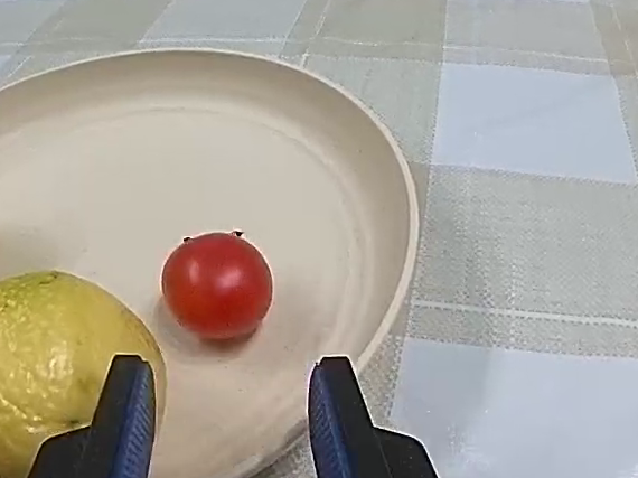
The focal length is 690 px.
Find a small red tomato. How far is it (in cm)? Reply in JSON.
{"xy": [212, 280], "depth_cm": 17.1}
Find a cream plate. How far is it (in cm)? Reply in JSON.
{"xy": [113, 159], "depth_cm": 24.9}
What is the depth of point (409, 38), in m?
0.30
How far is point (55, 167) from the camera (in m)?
0.25
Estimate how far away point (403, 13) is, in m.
0.32
